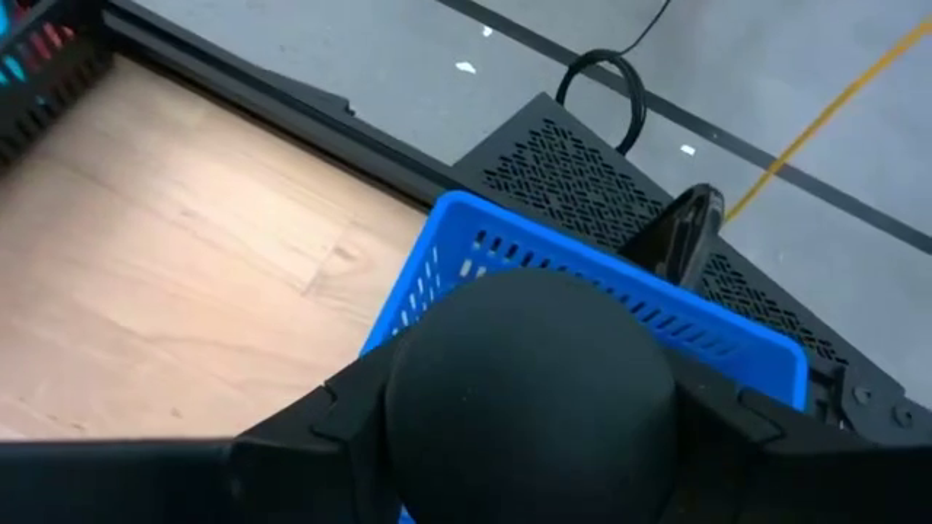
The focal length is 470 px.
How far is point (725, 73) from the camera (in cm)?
149.0
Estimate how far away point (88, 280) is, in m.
0.199
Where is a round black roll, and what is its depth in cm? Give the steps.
Location: (532, 417)
Endpoints: (386, 396), (673, 396)
Size in pixels = 673 - 386 = 287 px
Real size ≈ 4.5 cm
Distance from the camera = focal length × real size / size in pixels = 470 × 4.5 / 287 = 7.4 cm
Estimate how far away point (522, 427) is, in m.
0.069
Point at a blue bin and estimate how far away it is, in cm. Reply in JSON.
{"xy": [476, 240], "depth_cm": 19.3}
